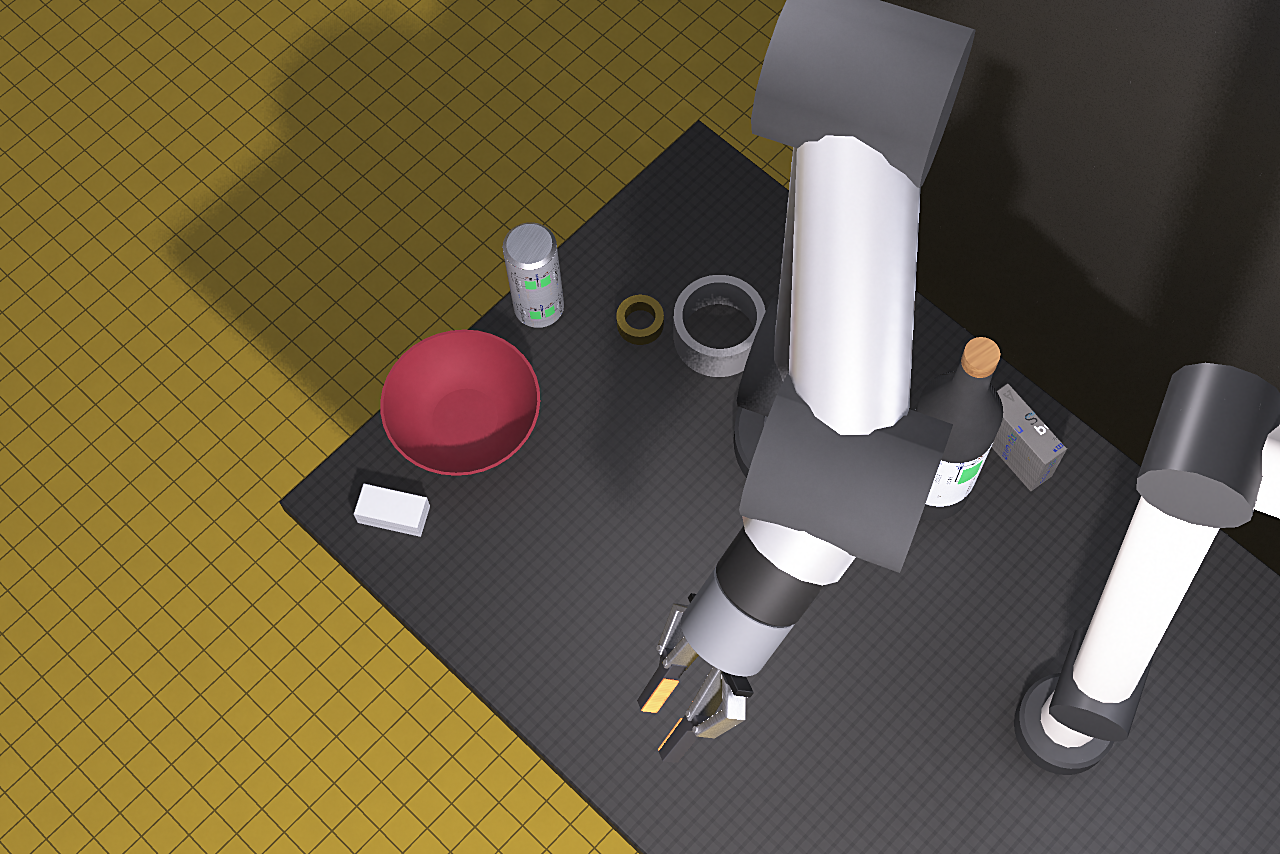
Operator: depth of the can seen at 534,274 relative to the spot at 793,127, how much more
No need to be exact.
Robot: About 0.6 m
Operator: depth of the spot at 1030,373 relative to the spot at 751,426, how much more
No need to be exact.
Robot: About 0.7 m
Operator: From the camera, how far is the bottle seen at 971,422? No need to be exact.
Robot: About 1.5 m
Operator: Let me know the depth of the spot at 1135,778. No need to be exact.
Robot: About 1.6 m
Operator: Measured from the camera, is the box seen at 392,510 farther than the spot at 722,590?
Robot: Yes
Operator: Estimate how far the bottle seen at 971,422 lies from the can seen at 534,274 in the physical scene. No need to be exact.
Robot: About 0.5 m
Operator: From this vantage point, how far off is the spot at 457,321? No need to be exact.
Robot: About 2.5 m
